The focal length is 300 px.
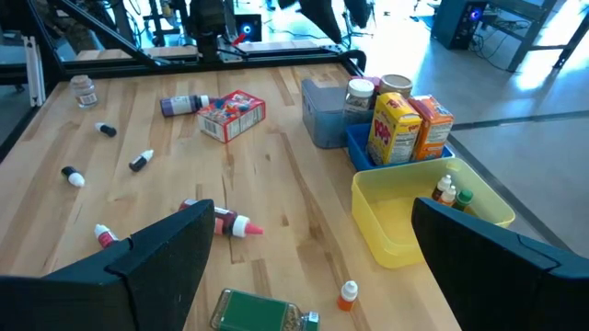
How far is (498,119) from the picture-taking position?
7.364ft

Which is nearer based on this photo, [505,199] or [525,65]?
[505,199]

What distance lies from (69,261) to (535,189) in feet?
6.97

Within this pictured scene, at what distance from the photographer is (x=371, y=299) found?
35.3 centimetres

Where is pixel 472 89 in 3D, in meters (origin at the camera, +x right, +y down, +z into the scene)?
(1.591, -0.651, 2.611)

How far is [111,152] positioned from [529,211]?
1.90 m

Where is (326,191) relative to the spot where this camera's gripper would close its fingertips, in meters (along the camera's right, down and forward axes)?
(0.045, 0.027, 0.373)

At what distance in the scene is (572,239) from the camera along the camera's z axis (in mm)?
1437

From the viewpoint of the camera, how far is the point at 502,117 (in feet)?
7.48

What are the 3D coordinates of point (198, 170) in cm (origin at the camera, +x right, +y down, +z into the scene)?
(-15.9, 1.2, 50.6)

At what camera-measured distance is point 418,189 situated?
18.74 inches

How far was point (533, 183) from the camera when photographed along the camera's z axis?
1732mm

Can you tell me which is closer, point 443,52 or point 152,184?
point 152,184

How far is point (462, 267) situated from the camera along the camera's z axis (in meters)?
0.08

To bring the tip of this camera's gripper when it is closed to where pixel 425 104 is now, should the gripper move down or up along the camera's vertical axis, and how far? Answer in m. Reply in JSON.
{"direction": "up", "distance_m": 0.108}

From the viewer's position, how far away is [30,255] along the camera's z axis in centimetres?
37.7

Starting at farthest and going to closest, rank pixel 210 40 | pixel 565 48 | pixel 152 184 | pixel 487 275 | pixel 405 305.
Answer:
pixel 565 48 → pixel 210 40 → pixel 152 184 → pixel 405 305 → pixel 487 275

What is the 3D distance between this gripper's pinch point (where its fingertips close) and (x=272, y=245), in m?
0.31

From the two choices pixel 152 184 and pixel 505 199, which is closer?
pixel 152 184

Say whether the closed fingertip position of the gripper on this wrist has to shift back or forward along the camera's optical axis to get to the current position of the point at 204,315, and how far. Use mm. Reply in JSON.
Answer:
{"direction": "forward", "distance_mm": 224}

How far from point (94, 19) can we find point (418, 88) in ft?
8.16

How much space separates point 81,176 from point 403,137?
0.51 metres

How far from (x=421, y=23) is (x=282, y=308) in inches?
166.38

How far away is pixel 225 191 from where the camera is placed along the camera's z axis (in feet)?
1.55

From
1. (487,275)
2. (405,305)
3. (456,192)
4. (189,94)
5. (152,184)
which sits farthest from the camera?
(189,94)

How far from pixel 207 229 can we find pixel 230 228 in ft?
1.01

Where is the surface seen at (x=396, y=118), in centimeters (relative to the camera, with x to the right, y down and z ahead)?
(14.9, -6.5, 42.6)
